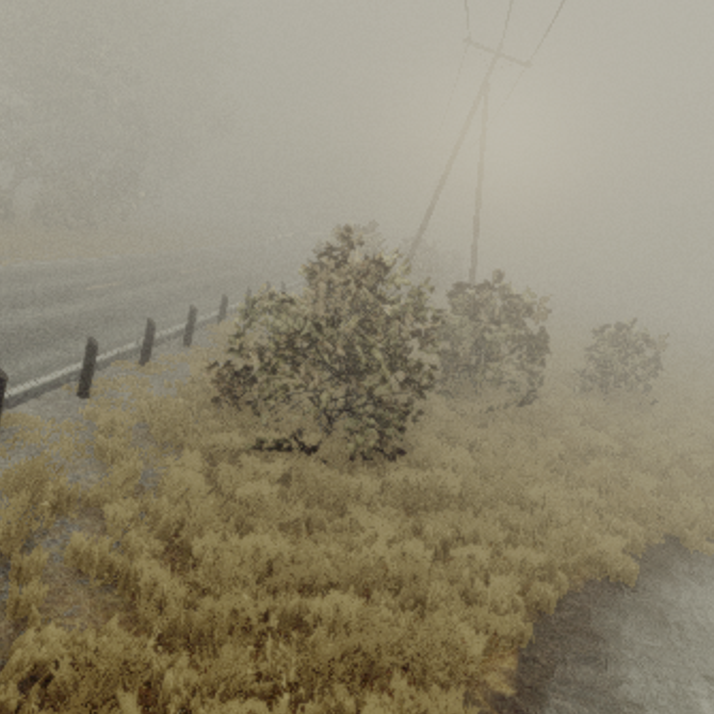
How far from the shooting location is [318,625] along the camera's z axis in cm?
730

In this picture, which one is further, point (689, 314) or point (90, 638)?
point (689, 314)

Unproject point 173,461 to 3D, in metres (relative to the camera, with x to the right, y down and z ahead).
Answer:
(-2.63, 1.42, 10.75)

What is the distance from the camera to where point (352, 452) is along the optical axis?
446 inches

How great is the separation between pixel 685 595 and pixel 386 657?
18.3ft

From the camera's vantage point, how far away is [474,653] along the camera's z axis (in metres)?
7.14

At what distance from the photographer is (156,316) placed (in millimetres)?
19621

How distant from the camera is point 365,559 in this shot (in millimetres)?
8551

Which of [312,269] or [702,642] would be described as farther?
[312,269]

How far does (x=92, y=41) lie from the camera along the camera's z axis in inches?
1273

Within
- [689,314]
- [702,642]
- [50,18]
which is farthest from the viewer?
[689,314]

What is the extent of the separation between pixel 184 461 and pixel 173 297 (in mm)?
13819

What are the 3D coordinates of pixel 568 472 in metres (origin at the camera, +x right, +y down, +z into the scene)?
(4.21, 2.16, 13.69)

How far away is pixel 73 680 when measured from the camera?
19.8 ft

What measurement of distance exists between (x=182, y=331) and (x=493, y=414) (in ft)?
28.0

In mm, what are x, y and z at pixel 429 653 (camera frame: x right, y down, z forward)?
(754, 2787, 7208)

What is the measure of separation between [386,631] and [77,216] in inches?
1372

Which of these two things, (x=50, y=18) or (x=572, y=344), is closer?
(x=572, y=344)

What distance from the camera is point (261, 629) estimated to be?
7165 millimetres

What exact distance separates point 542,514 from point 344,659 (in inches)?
201

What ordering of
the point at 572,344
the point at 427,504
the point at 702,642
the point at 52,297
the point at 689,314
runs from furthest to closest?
the point at 689,314, the point at 572,344, the point at 52,297, the point at 427,504, the point at 702,642

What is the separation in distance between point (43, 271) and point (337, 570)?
1865 cm

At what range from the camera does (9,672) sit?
6.32 metres
